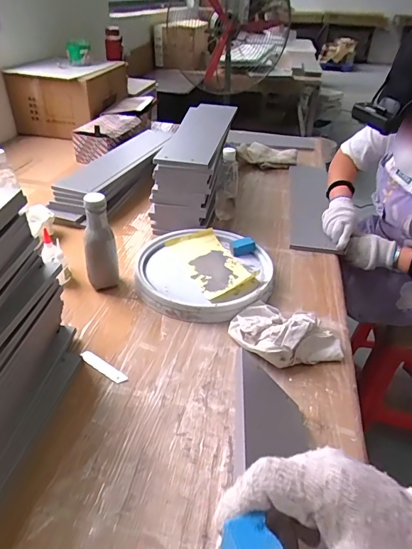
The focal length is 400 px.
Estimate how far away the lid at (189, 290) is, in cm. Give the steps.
Endpoints: (134, 275), (273, 275)
True size ≈ 30.2 cm
Size in the image = 273 - 134 = 139 px
Depth = focal length · true size / size in the image = 400 · 30.2 / 139 = 86.9 cm
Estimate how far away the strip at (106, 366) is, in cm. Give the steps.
Endpoints: (82, 352), (125, 382)
True size ≈ 8.7 cm
Size in the image = √((125 - 82)² + (382 - 352)²) = 52 px
Depth = focal length · true size / size in the image = 400 · 8.7 / 52 = 66.9 cm
